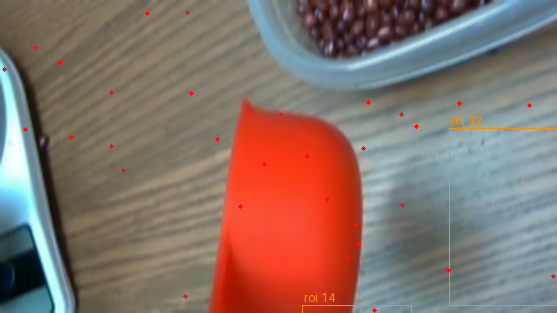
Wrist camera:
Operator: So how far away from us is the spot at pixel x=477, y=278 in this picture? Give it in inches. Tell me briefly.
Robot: It's about 10.2 inches away.
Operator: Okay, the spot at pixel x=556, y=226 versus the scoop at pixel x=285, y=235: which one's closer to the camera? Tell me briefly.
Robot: The scoop at pixel x=285, y=235 is closest.
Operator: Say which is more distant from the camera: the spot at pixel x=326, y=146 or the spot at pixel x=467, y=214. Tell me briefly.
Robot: It's the spot at pixel x=467, y=214.
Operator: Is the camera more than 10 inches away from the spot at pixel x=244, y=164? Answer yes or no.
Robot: no
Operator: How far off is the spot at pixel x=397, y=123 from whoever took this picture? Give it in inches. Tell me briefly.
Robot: Its depth is about 11.1 inches.
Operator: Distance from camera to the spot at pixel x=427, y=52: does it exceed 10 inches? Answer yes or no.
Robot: no
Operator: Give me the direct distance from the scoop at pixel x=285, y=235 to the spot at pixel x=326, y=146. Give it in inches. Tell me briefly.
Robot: Roughly 1.0 inches.
